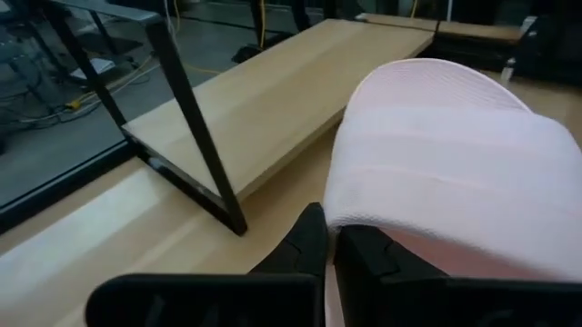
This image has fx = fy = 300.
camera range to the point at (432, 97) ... 0.123 meters
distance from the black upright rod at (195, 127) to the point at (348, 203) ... 0.126 meters
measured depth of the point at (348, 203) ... 0.091 meters
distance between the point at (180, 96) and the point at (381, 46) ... 0.341 meters
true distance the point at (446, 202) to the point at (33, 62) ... 3.305 meters
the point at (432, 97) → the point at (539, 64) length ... 0.372 meters
